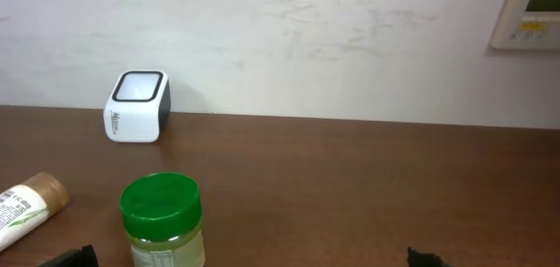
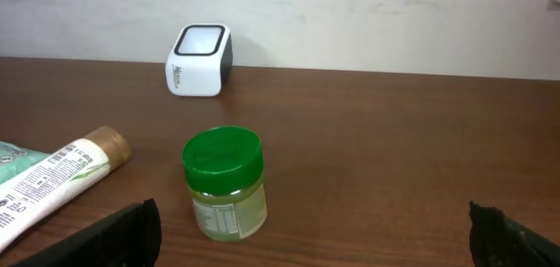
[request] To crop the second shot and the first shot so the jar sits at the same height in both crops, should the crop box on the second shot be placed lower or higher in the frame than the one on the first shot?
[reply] higher
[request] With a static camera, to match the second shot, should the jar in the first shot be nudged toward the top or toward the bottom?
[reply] toward the top
